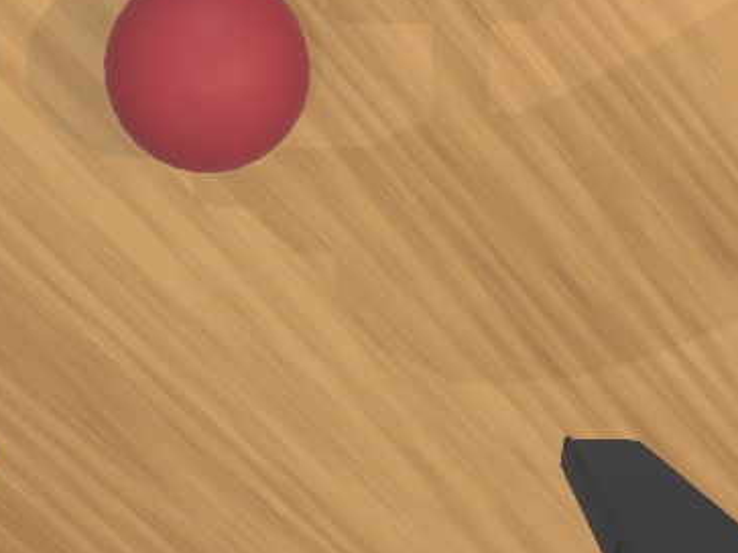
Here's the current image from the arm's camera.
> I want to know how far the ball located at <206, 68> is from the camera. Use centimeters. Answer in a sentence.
The camera is separated from the ball located at <206, 68> by 23 cm.
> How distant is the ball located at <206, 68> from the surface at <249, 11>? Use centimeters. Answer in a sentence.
The surface at <249, 11> and the ball located at <206, 68> sit about 2 cm from each other.
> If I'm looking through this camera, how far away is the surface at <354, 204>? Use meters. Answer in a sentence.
From the viewpoint of this photo, the surface at <354, 204> is 0.30 m away.
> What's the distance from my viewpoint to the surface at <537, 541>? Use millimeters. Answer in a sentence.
Along the camera's viewing axis, the surface at <537, 541> is 363 mm out.
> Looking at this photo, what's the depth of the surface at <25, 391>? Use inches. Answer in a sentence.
In this image, the depth of the surface at <25, 391> is roughly 13 in.
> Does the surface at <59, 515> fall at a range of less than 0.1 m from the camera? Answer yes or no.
no
